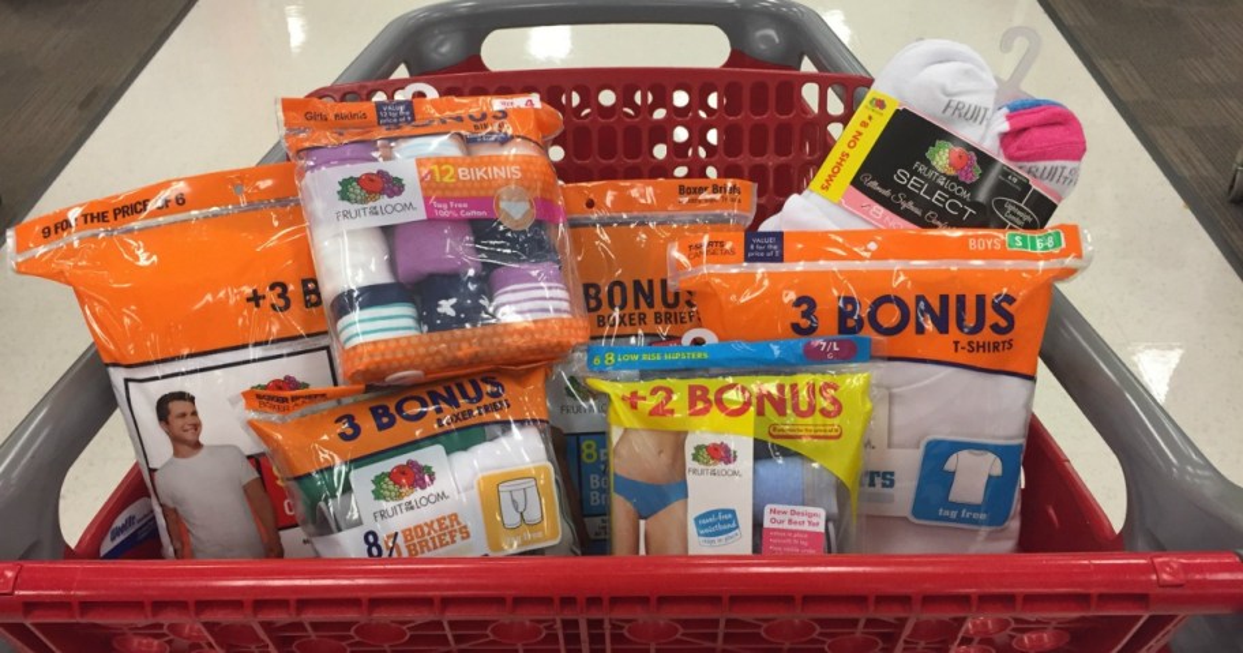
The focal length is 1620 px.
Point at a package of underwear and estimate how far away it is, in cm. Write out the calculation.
Location: (920, 356)
Opposite edges: (785, 233), (1018, 528)
Span in the image = sqrt((1018 - 785)^2 + (528 - 233)^2) = 376 px
True span: about 24.0 cm
Distance = focal length * true span / span in the image = 1620 * 24.0 / 376 = 103.4 cm
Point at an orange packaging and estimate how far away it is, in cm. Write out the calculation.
Location: (887, 291)
Opposite edges: (675, 278), (1071, 274)
Span in the image = sqrt((1071 - 675)^2 + (278 - 274)^2) = 396 px
True span: about 25.4 cm
Distance = focal length * true span / span in the image = 1620 * 25.4 / 396 = 103.9 cm
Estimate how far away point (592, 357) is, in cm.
101.1
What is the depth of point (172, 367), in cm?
103.4
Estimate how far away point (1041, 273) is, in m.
1.02
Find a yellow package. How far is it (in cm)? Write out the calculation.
Location: (735, 445)
Opposite edges: (609, 456), (866, 434)
Span in the image = sqrt((866 - 609)^2 + (456 - 434)^2) = 258 px
True span: about 15.5 cm
Distance = focal length * true span / span in the image = 1620 * 15.5 / 258 = 97.3 cm
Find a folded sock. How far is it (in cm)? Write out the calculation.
Location: (928, 96)
Opposite edges: (759, 229), (977, 55)
Span in the image = sqrt((977 - 759)^2 + (229 - 55)^2) = 279 px
True span: about 19.4 cm
Distance = focal length * true span / span in the image = 1620 * 19.4 / 279 = 112.6 cm
